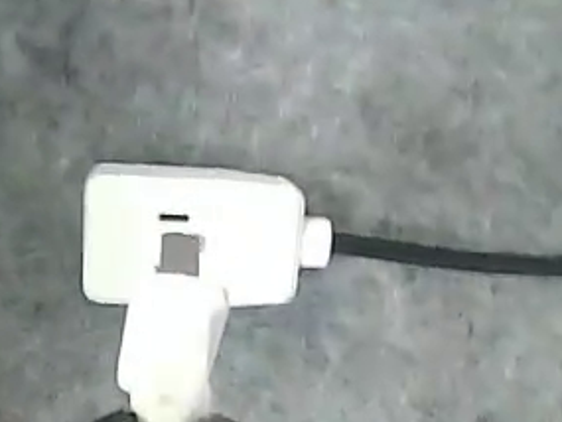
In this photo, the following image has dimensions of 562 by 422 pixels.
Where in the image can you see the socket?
(247, 235)

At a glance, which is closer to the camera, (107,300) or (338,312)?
(107,300)

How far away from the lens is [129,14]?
0.212 metres

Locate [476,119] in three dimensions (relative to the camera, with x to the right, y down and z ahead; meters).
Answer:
(0.046, -0.021, 0.216)

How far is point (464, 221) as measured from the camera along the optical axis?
219 millimetres

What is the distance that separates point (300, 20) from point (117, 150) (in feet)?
0.174

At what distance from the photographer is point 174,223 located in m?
0.197

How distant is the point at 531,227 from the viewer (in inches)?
8.63

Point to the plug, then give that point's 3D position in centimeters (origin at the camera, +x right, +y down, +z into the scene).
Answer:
(170, 344), at (-1.8, 2.1, 14.1)

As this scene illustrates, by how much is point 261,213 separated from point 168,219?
2.1 cm

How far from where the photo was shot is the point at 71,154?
0.216 meters

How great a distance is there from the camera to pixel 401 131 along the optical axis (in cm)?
21.6

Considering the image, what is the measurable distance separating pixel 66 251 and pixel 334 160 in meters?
0.070

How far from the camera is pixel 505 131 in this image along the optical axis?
0.710 feet

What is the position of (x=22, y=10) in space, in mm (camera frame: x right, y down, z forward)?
(-61, -47, 212)

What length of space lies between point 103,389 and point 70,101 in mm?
73

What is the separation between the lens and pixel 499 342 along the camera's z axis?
22.3 cm

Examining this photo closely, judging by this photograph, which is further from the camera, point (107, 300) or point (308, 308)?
point (308, 308)
